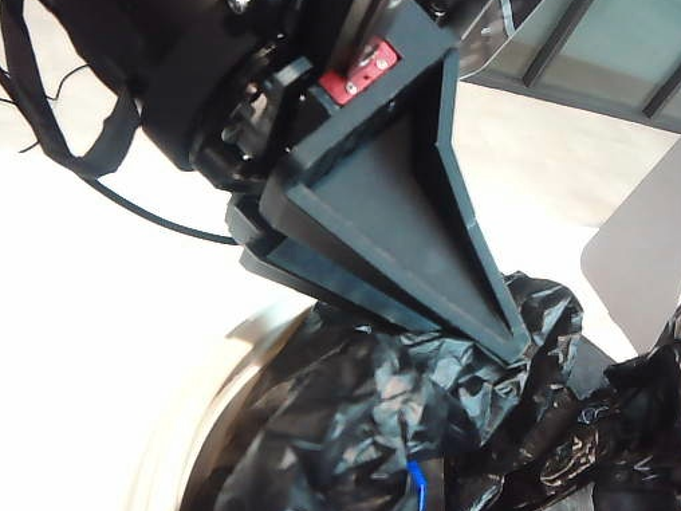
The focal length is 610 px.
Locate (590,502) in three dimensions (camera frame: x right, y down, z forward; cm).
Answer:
(7.7, 7.6, 18.4)

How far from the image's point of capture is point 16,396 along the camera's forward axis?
0.44 meters

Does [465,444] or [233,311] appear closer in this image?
[465,444]

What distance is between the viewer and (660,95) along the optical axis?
3.79 metres

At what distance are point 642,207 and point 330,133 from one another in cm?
71.4

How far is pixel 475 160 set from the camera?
8.897ft

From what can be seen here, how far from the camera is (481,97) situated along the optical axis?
3.26 meters

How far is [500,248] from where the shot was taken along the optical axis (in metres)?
0.82

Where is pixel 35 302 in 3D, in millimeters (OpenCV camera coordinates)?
(-246, 38, 502)

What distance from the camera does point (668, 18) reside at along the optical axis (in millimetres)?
3425

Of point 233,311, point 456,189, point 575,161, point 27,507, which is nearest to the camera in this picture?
point 456,189

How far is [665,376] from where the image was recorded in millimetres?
182

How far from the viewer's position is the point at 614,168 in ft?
10.78

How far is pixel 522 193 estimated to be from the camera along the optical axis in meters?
2.66

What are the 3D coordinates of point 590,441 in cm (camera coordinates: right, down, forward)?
(7.9, 5.9, 18.9)

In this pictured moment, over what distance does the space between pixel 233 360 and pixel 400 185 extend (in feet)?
0.30

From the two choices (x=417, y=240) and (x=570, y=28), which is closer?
(x=417, y=240)

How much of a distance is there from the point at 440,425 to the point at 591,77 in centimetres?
385.7

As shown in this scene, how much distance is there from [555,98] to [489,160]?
43.97 inches

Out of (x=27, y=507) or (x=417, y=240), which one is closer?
(x=417, y=240)

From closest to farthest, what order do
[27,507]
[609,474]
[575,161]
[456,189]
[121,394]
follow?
[456,189] → [609,474] → [27,507] → [121,394] → [575,161]

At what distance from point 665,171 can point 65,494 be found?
69.4 centimetres

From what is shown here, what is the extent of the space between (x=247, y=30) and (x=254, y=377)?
11.7cm
